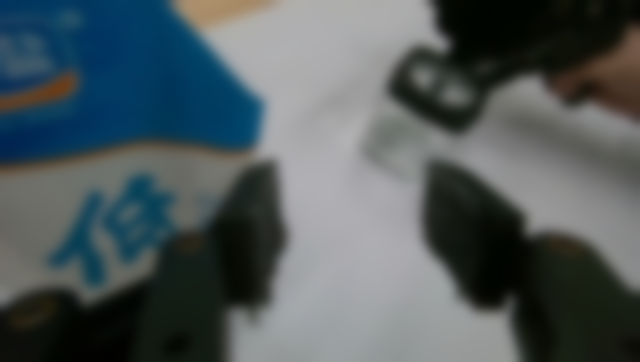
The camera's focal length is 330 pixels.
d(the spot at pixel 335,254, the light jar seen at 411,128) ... 0.115 m
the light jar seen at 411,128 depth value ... 0.260 m
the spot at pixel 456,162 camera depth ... 0.330 m
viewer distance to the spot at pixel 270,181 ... 0.097 m
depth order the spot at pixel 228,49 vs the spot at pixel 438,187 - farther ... the spot at pixel 228,49
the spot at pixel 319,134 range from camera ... 0.306 m
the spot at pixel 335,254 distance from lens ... 0.239 m
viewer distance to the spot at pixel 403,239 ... 0.260 m
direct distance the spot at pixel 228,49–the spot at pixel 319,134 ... 0.144 m
